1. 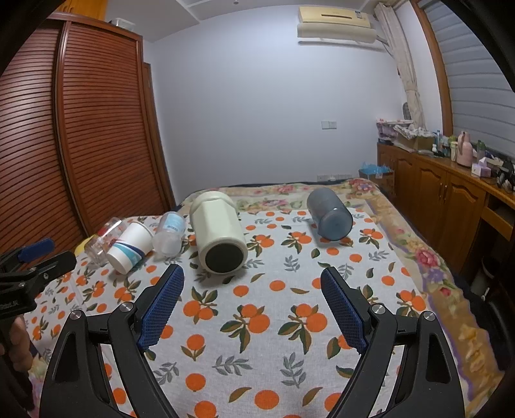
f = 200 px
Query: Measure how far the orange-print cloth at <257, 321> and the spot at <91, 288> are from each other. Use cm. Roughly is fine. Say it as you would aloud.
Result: Thirty centimetres.
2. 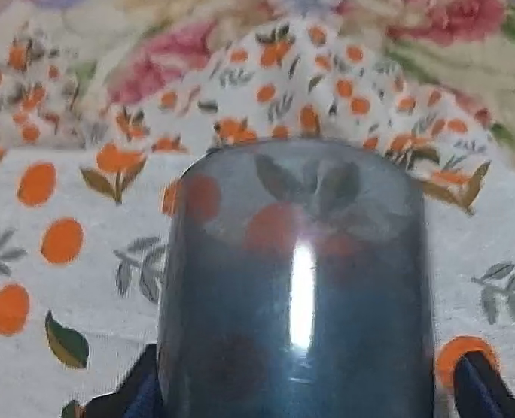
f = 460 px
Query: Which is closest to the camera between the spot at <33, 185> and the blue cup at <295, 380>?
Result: The blue cup at <295, 380>.
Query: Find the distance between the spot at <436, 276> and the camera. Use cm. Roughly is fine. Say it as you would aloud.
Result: Fourteen centimetres.
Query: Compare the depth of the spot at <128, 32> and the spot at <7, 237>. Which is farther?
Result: The spot at <128, 32>.
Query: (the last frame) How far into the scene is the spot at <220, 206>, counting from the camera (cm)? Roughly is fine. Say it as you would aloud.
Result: Nine centimetres.
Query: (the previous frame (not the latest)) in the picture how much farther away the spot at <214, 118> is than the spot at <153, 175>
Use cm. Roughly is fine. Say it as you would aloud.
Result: Seventy-six centimetres.
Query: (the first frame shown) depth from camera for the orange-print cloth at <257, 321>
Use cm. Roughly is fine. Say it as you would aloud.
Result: Twenty centimetres.
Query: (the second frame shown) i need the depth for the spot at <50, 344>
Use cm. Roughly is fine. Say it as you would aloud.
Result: Fifteen centimetres.
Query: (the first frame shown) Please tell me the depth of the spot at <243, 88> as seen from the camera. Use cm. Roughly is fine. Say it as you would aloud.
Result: One hundred eighty-two centimetres.
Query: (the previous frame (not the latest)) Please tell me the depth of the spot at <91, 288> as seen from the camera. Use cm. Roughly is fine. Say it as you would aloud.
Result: Twenty-five centimetres.
